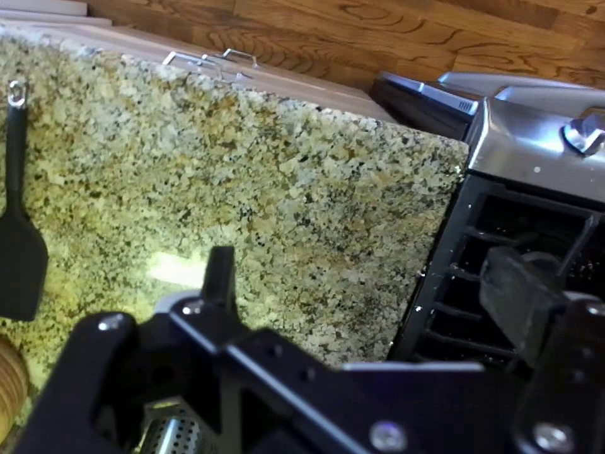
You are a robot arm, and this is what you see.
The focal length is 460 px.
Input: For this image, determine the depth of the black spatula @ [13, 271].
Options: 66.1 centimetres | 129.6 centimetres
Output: 66.1 centimetres
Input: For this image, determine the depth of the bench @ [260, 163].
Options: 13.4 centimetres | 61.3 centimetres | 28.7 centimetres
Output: 61.3 centimetres
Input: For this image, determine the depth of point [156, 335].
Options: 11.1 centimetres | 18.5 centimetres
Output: 11.1 centimetres
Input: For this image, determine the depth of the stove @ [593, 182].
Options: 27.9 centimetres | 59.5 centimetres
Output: 59.5 centimetres
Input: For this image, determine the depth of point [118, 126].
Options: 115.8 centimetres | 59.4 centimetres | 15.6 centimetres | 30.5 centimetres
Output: 59.4 centimetres
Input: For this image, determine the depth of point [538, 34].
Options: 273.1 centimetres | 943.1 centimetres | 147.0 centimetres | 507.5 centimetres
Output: 147.0 centimetres
